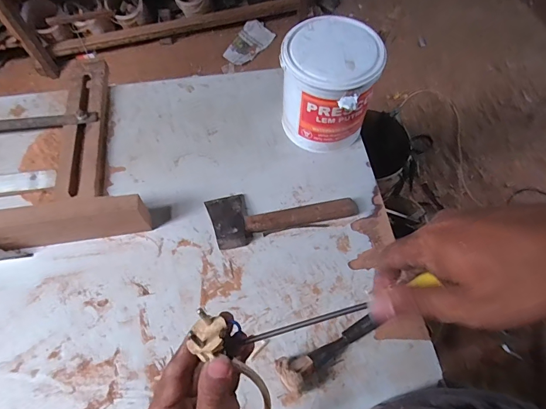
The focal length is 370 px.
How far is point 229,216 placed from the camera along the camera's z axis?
2.266 feet

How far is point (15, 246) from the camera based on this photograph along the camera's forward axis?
62.1cm

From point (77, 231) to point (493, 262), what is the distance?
579mm

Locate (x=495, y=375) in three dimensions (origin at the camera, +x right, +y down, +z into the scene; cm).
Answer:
(68.5, 52.6, 112.5)

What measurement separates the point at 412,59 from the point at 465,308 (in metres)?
2.06

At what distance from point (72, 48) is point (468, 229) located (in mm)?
2188

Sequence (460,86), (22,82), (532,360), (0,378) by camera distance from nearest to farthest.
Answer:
(0,378), (532,360), (460,86), (22,82)

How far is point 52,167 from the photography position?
0.74m

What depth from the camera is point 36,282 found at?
650 mm

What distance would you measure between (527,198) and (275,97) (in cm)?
126.2

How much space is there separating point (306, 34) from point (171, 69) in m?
1.62

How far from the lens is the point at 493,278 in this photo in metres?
0.21

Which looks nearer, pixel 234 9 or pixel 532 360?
pixel 532 360

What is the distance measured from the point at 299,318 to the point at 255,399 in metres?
0.14

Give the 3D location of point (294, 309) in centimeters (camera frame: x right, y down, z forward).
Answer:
(3.7, 17.9, 63.3)

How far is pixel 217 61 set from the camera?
6.638 feet

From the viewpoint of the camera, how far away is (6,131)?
30.84 inches

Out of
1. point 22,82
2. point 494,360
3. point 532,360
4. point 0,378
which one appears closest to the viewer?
point 0,378

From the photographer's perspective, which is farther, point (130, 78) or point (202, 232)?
point (130, 78)

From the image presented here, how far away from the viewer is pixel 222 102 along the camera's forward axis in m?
0.85

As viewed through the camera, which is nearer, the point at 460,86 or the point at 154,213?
the point at 154,213

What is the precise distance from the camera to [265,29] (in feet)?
6.46

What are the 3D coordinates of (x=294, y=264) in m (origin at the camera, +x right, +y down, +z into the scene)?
(0.040, 0.108, 0.674)
